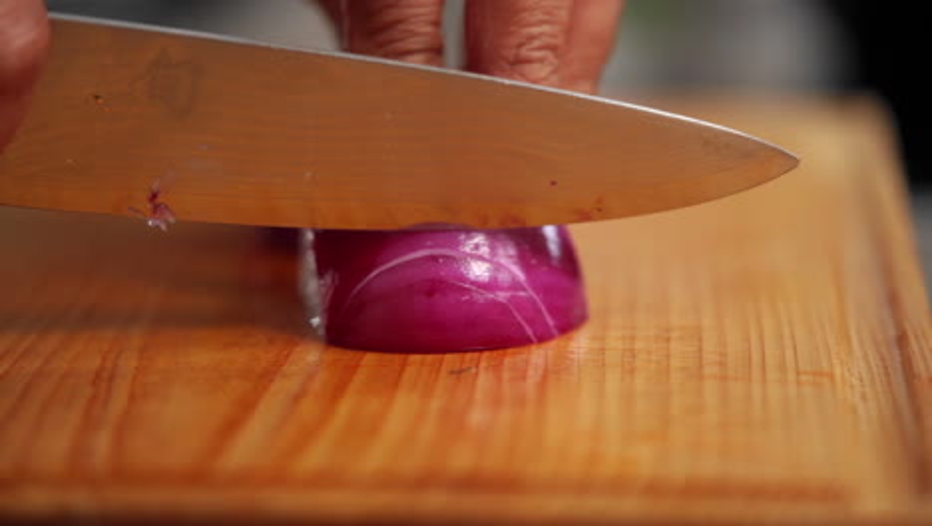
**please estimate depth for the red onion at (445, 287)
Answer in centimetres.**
46.1 cm

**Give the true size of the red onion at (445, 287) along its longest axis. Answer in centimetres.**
6.3 cm

